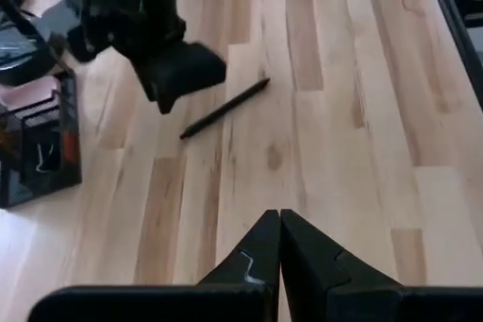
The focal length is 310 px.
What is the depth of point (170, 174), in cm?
37.3
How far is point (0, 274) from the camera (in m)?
0.339
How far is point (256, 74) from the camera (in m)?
0.428
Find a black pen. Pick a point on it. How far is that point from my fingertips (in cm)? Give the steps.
Where the fingertips would meet: at (285, 226), depth ≈ 11.0 cm
Black pen: at (196, 127), depth ≈ 39.4 cm
Forward = object depth - fingertip depth = 39.4 - 11.0 = 28.4 cm
Right of the fingertips ≈ -8.7 cm
Down from the fingertips ≈ -7.8 cm
Straight-line distance = √(forward² + right² + down²) = √(28.4² + (-8.7)² + (-7.8)²) = 30.7 cm
